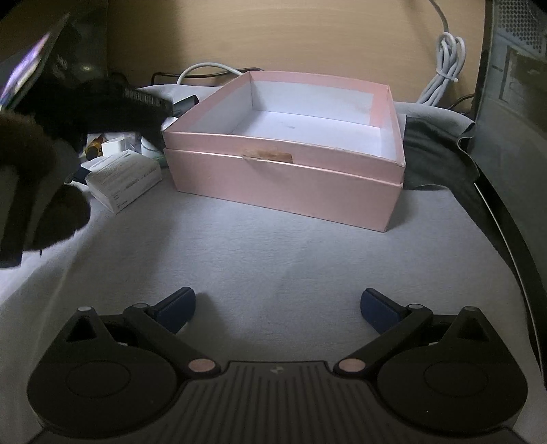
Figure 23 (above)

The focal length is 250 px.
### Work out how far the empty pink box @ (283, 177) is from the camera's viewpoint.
0.186 metres.

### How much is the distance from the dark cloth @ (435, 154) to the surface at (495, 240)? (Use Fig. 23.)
0.145 metres.

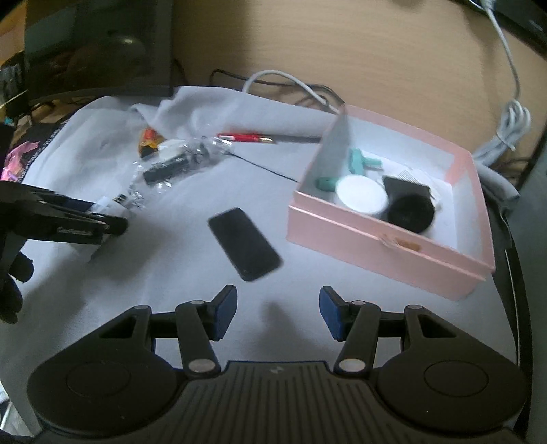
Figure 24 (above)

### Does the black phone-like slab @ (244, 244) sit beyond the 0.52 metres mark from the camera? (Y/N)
N.

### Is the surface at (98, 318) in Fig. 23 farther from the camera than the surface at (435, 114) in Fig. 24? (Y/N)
N.

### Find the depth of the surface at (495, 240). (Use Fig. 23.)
0.177 metres.

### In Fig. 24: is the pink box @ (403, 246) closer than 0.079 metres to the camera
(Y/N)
N.

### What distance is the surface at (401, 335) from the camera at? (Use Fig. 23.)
0.068 metres.

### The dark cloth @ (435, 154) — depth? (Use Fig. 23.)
0.272 metres.

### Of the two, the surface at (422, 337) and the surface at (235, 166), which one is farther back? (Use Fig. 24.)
The surface at (235, 166).

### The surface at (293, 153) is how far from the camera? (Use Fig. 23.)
0.171 metres.

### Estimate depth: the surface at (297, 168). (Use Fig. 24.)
0.319 metres.

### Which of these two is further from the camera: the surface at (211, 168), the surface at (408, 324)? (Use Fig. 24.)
The surface at (211, 168).

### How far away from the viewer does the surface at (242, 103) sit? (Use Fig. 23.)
0.308 metres.

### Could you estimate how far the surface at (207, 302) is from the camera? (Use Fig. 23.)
0.156 metres.

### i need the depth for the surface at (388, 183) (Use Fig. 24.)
0.245 metres.

